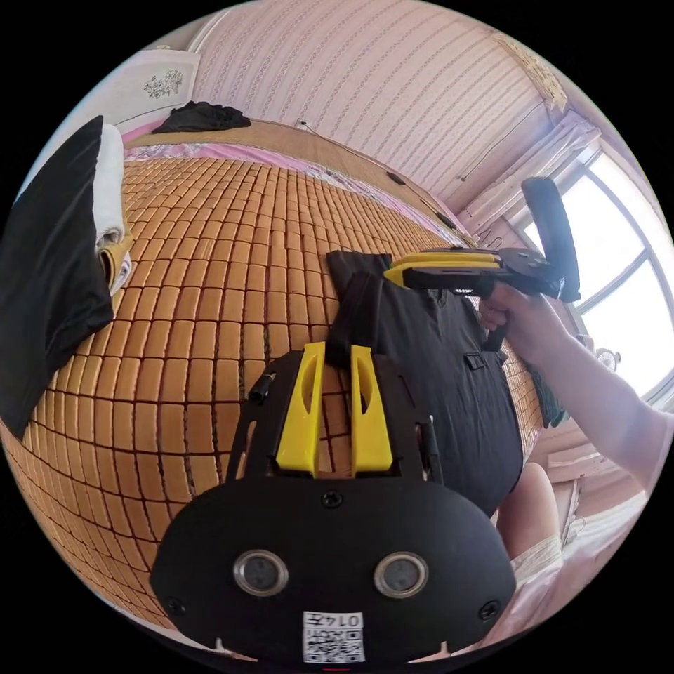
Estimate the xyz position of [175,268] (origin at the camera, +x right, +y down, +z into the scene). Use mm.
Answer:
(-203, -90, 180)

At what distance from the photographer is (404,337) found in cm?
30.4

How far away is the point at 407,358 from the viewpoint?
0.287 meters

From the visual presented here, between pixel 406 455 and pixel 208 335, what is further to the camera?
pixel 208 335

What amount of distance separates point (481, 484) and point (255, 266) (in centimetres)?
52.0

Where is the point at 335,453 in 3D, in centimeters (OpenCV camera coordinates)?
(-0.5, 11.1, 18.0)

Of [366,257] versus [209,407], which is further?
[366,257]

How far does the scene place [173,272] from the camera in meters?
0.178

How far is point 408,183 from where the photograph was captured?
1.215 meters

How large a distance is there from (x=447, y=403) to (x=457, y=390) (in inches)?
1.90

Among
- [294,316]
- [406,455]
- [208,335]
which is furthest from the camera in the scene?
[294,316]

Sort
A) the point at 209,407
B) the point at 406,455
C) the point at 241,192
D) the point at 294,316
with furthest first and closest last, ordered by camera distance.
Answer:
1. the point at 241,192
2. the point at 294,316
3. the point at 209,407
4. the point at 406,455

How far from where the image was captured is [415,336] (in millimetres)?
320

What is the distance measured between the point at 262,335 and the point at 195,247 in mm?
165

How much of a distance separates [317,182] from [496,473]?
2.830ft

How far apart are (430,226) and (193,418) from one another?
1047 mm

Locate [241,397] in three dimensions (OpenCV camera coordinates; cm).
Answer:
(-9.1, 5.0, 16.4)

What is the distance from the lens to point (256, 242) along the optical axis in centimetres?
25.2

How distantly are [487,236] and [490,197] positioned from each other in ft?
1.484

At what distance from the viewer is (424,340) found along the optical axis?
328mm

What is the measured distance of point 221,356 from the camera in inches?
6.80

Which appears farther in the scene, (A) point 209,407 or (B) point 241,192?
(B) point 241,192

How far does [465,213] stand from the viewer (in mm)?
1681
